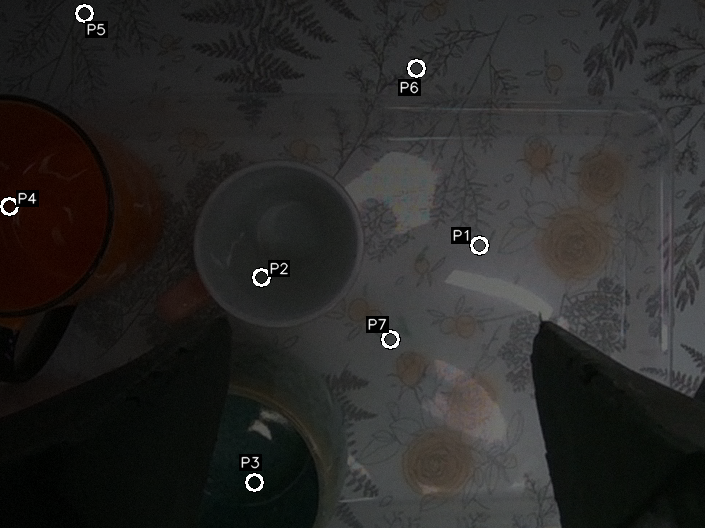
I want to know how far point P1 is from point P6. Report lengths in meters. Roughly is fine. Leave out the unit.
0.10
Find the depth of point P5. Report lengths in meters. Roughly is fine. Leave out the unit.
0.34
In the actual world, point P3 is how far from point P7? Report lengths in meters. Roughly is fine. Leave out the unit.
0.11
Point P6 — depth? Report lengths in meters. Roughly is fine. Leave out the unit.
0.34
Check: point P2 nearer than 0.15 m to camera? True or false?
False.
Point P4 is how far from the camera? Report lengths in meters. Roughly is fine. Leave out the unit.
0.33
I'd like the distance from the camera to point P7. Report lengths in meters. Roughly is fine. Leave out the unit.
0.35
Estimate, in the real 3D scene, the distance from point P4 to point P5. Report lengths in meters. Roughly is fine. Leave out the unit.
0.11
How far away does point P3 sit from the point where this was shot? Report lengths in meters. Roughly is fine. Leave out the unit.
0.34
